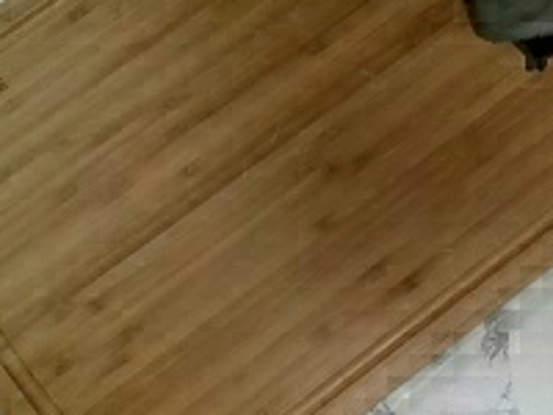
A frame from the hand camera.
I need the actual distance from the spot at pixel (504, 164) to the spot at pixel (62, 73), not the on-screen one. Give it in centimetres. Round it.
24
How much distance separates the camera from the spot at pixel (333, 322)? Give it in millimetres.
431
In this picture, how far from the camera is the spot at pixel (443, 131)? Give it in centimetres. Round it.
44
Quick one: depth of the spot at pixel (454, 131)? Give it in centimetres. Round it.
44
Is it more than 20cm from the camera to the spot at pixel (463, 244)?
Yes.
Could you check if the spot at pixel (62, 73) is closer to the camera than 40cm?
No.
